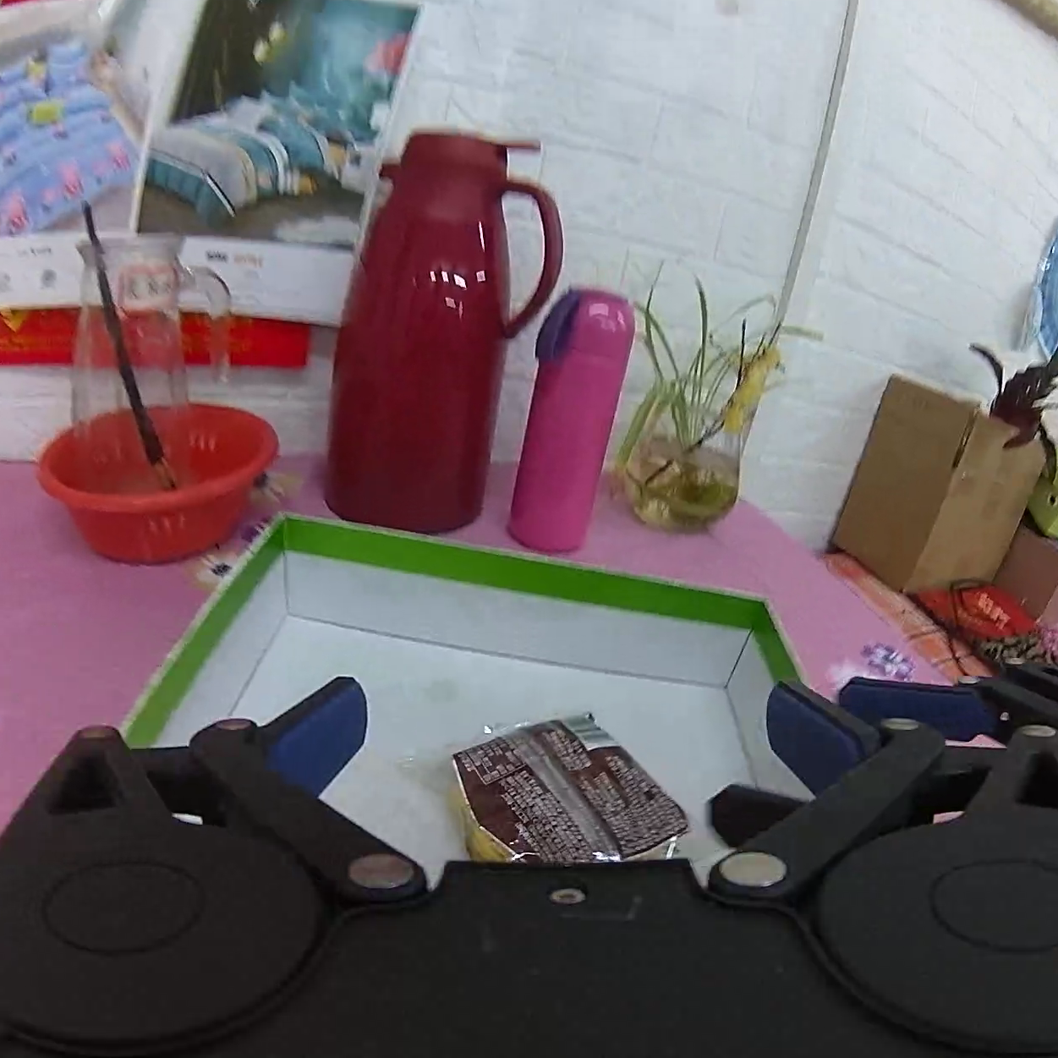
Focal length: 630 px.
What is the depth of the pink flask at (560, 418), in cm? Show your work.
True span ≈ 6.0 cm
Edges: (529, 411), (611, 430)
Apparent span = sqrt((611 - 529)^2 + (430 - 411)^2) = 84 px
Depth = focal length * true span / apparent span = 630 * 6.0 / 84 = 45.0 cm
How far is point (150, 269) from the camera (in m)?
0.309
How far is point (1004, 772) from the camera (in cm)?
7.0
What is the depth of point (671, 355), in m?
0.611
